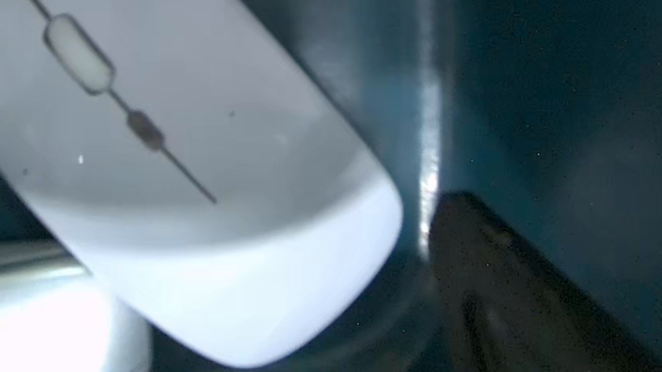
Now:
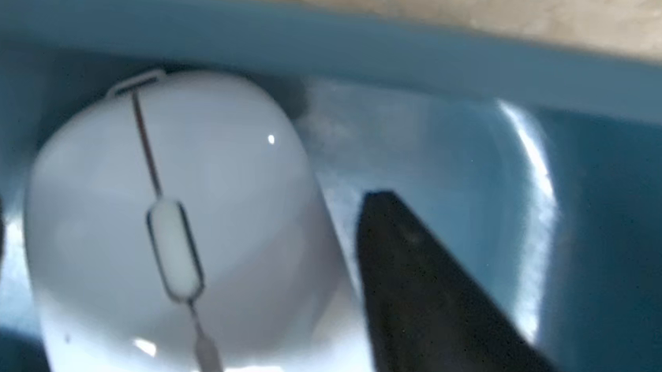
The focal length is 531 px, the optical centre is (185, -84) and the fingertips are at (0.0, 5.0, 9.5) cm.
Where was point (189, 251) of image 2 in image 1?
[93, 51]
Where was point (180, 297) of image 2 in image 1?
[97, 90]
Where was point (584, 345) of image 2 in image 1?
[485, 71]
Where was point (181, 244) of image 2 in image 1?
[82, 49]
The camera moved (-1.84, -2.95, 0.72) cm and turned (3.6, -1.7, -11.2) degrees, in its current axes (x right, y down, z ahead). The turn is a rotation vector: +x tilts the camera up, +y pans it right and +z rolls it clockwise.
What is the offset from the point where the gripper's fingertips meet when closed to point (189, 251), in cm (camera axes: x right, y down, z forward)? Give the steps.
Match in image 1: (93, 51)
Lens distortion: small
With the camera's turn undone = (93, 51) rotated by (-3.6, 1.7, 11.2) degrees = (80, 67)
Parallax in y = 67 − 251 = -184 px
Pixels from centre = 67 − (-84) = 151 px
Depth = (focal length × move down − pixels from centre × move ahead) / parallax = (531 × (-2.95) − 151 × 0.72) / (-184) = (-1566.45 − 108.72) / (-184) = -1675.17 / (-184) = 9.1 cm
Right of the camera ≈ 0.1 cm
Down from the camera ≈ 5.4 cm
From the fingertips = (right, down, depth) − fingertips = (0.1, 5.4, 9.1) − (0.0, 5.0, 9.5) = (0.1, 0.4, -0.4) cm
Between the fingers? yes
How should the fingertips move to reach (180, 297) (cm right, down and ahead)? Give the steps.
Match in image 1: (97, 90)
Lens distortion: small
With the camera's turn undone = (97, 90) rotated by (-3.6, 1.7, 11.2) degrees = (75, 107)
Parallax in y = 107 − 297 = -190 px
Pixels from centre = 107 − (-84) = 191 px
Depth = (focal length × move down − pixels from centre × move ahead) / parallax = (531 × (-2.95) − 191 × 0.72) / (-190) = (-1566.45 − 137.52) / (-190) = -1703.97 / (-190) = 9.0 cm
Right of the camera ≈ -0.1 cm
Down from the camera ≈ 6.1 cm
From the fingertips = (right, down, depth) − fingertips = (-0.1, 6.1, 9.0) − (0.0, 5.0, 9.5) = (-0.1, 1.1, -0.5) cm
Between the fingers? yes
